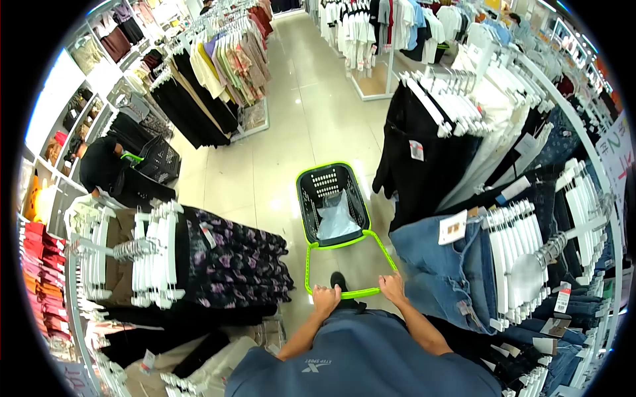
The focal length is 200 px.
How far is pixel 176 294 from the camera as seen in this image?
40.7 cm

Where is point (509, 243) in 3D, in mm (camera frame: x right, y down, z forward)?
(419, 71, 327)

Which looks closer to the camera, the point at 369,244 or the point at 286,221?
the point at 369,244

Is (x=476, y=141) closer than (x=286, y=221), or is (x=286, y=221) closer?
(x=476, y=141)

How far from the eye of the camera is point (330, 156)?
6.360 ft

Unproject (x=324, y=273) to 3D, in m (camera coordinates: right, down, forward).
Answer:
(-0.028, 0.470, 1.544)

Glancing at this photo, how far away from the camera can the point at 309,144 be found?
77.33 inches

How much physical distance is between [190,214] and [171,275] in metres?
0.216

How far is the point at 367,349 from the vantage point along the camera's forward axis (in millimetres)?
281

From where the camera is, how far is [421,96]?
507mm

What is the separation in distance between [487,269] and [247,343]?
0.905 m

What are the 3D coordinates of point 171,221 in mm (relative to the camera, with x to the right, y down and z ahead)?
(-460, 24, 464)

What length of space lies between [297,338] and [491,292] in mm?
519

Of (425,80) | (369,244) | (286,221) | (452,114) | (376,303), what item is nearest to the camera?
(452,114)

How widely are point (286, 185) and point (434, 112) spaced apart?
5.051ft

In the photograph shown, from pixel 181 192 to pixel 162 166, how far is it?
19.49 inches

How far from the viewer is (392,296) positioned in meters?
0.602

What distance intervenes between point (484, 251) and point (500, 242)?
7.4cm

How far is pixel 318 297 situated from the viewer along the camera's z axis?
0.621 m

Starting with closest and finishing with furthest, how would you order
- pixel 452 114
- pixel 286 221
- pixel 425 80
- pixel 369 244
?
pixel 452 114 → pixel 425 80 → pixel 369 244 → pixel 286 221

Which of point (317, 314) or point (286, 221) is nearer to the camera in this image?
point (317, 314)

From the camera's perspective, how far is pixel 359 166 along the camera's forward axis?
6.345ft

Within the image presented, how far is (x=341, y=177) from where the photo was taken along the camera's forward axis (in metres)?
1.418
